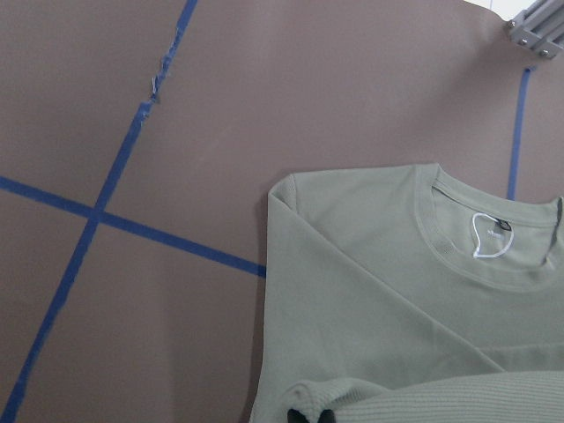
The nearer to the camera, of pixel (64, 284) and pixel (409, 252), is pixel (64, 284).
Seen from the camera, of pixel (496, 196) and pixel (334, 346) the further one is pixel (496, 196).
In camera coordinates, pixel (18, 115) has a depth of 0.355 m.
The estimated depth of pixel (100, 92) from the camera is 0.379 m.
